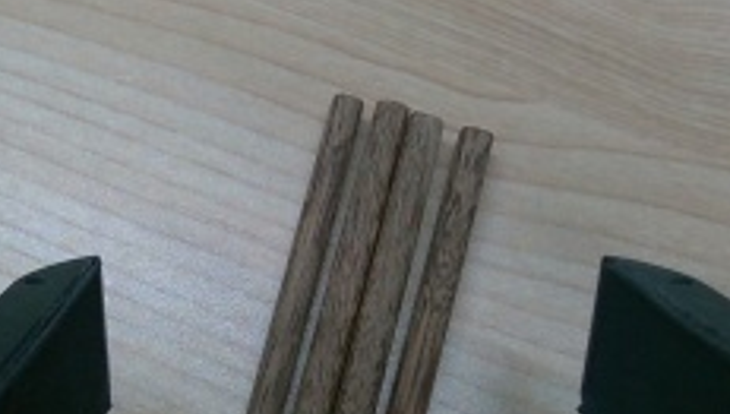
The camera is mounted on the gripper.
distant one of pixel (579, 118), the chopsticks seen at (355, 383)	Pixel (579, 118)
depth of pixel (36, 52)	5.9 inches
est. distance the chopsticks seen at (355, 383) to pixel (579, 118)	2.9 inches
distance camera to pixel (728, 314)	3.1 inches
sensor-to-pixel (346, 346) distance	4.7 inches
